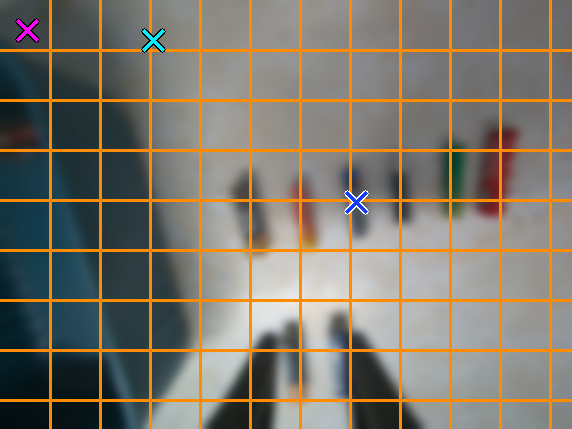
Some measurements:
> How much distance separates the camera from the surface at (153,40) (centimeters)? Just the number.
17.0
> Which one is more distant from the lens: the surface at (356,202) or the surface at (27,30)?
surface at (27,30)
